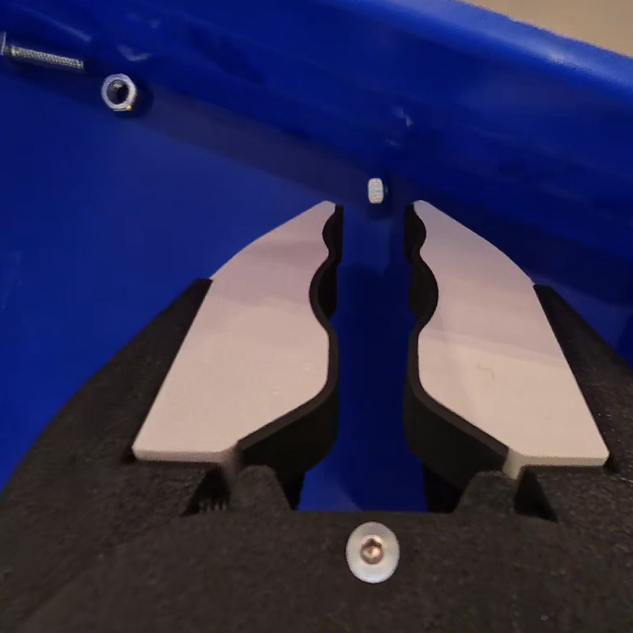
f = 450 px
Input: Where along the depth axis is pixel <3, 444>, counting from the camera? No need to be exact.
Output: 213 mm.
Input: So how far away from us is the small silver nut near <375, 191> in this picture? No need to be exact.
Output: 138 mm.
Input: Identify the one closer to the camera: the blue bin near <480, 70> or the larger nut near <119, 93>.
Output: The blue bin.
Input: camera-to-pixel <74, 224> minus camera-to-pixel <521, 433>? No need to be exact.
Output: 118 mm.
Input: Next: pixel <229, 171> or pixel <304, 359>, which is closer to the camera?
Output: Pixel <304, 359>.
